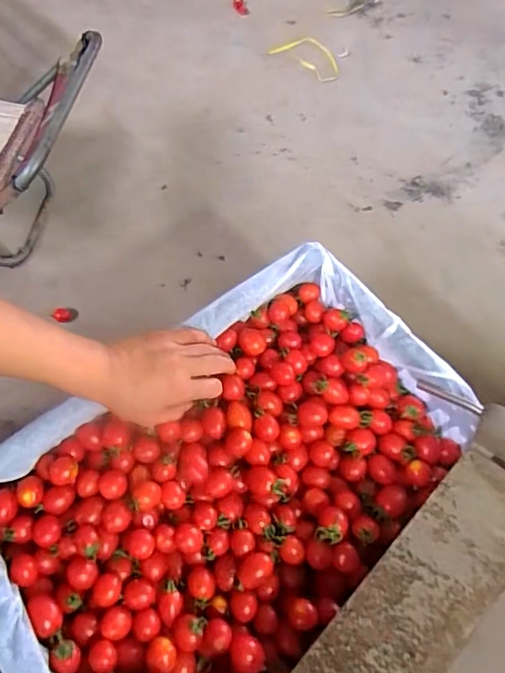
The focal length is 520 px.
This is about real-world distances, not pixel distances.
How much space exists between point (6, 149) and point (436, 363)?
65.7 centimetres

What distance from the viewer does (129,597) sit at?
52.0 cm

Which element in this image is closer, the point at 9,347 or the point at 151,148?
the point at 9,347

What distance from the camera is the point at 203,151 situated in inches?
40.00

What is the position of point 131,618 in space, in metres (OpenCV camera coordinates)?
(-0.116, 0.257, 0.515)

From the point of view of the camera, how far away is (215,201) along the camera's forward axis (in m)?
0.981

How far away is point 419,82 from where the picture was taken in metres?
1.165

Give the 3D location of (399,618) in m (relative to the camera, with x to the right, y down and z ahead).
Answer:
(0.115, 0.226, 0.486)

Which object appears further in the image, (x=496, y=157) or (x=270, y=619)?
(x=496, y=157)

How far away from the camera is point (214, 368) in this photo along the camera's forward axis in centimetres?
56.2

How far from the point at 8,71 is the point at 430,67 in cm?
94.2

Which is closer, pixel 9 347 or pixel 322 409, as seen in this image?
pixel 9 347

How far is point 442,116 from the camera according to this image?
112.5 cm

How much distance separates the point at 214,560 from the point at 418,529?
0.196 m

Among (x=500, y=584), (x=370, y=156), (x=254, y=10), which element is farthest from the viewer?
(x=254, y=10)

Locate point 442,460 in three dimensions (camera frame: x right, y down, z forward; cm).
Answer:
(20.0, 12.8, 62.4)

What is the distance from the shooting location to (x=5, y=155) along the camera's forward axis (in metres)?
0.723

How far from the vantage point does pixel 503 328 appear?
0.952 m

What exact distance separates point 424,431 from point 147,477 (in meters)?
0.306

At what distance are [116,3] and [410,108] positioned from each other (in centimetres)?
73.9

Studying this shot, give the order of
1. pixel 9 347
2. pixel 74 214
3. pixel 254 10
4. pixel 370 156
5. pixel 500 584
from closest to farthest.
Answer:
pixel 9 347
pixel 500 584
pixel 74 214
pixel 370 156
pixel 254 10

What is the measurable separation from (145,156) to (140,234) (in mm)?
186

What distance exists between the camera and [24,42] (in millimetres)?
1071
